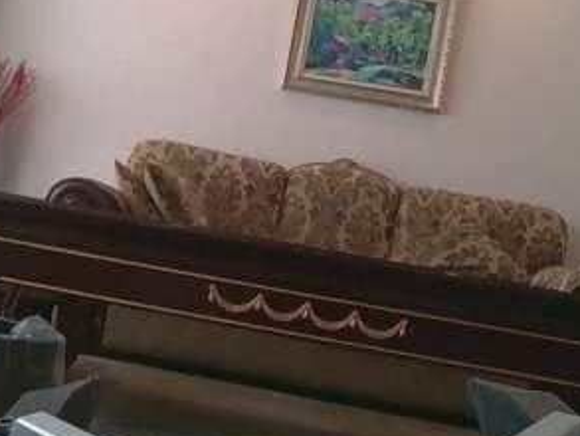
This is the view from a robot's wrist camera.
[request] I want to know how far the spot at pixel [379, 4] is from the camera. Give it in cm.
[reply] 396.7 centimeters.
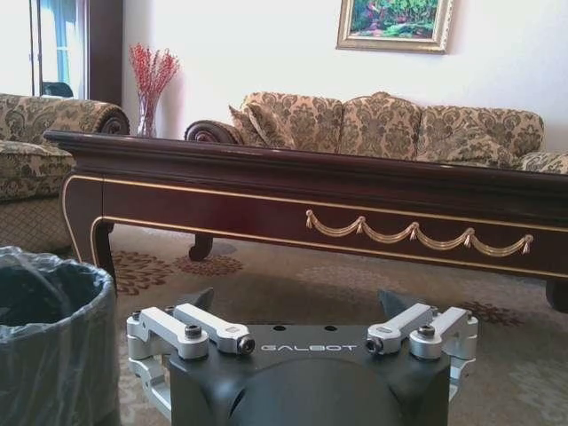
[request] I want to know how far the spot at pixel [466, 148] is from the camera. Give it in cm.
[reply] 215.1 centimeters.
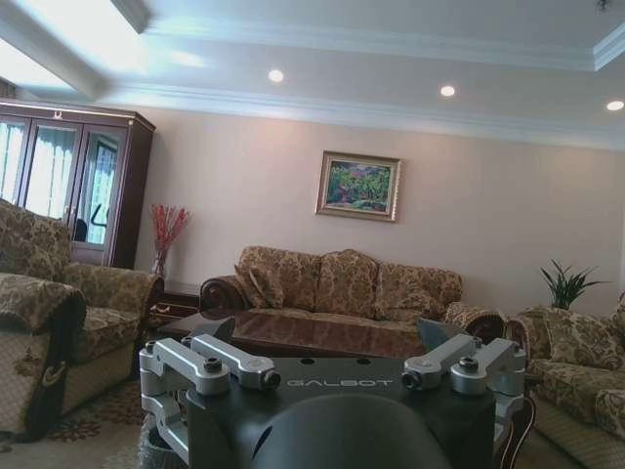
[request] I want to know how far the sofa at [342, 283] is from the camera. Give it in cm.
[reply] 349.7 centimeters.
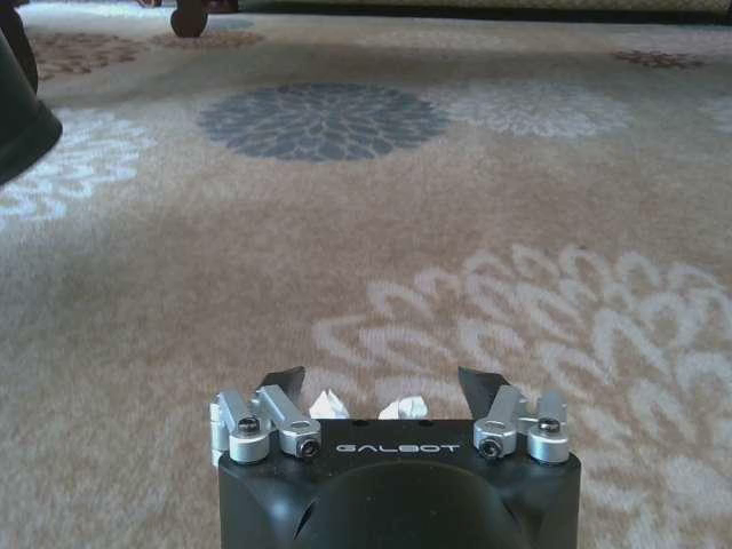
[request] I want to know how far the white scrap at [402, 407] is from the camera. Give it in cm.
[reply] 23.3 centimeters.
